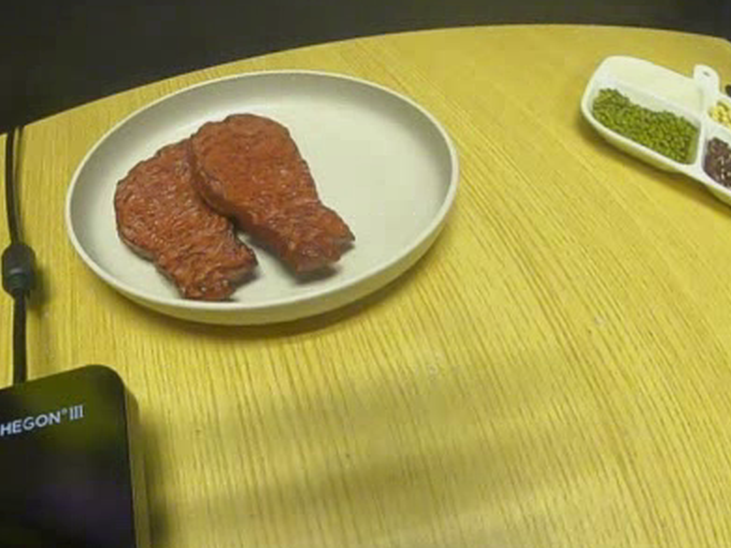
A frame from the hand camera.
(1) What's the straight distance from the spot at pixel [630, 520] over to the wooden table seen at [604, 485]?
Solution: Around 19 mm.
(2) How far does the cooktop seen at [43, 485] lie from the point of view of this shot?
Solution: Around 161 mm.
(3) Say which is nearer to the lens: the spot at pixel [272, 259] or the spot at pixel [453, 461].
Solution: The spot at pixel [453, 461].
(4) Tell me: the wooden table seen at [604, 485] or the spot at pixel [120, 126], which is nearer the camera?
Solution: The wooden table seen at [604, 485].
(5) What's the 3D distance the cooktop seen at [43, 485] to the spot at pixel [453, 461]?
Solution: Around 151 mm.
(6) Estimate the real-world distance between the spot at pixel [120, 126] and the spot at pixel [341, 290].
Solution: Around 197 mm.
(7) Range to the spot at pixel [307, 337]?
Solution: Around 264 mm.
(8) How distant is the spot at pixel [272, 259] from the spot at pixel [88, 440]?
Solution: Around 141 mm.
